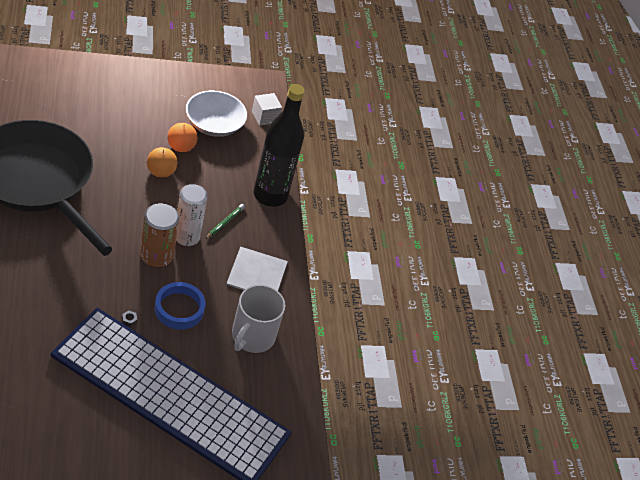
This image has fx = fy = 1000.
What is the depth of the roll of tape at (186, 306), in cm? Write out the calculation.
Physical span ≈ 9.2 cm
Edge pixels: (155, 306), (204, 306)
Span in the image = 204 − 155 = 49 px
Depth = focal length × physical span ÷ span in the image = 1000 × 9.2 ÷ 49 = 187.8 cm
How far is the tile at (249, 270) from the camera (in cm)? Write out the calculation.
Physical span ≈ 10.0 cm
Edge pixels: (233, 265), (280, 280)
Span in the image = √((280 − 233)² + (280 − 265)²) = 49 px
Depth = focal length × physical span ÷ span in the image = 1000 × 10.0 ÷ 49 = 204.1 cm
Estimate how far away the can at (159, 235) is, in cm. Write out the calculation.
Physical span ≈ 6.4 cm
Edge pixels: (142, 233), (176, 237)
Span in the image = √((176 − 142)² + (237 − 233)²) = 34 px
Depth = focal length × physical span ÷ span in the image = 1000 × 6.4 ÷ 34 = 188.2 cm
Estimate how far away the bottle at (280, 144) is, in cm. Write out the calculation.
Physical span ≈ 7.3 cm
Edge pixels: (265, 140), (300, 149)
Span in the image = √((300 − 265)² + (149 − 140)²) = 36 px
Depth = focal length × physical span ÷ span in the image = 1000 × 7.3 ÷ 36 = 202.8 cm
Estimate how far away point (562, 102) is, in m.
3.98
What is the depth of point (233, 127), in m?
2.25
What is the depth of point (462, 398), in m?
2.96
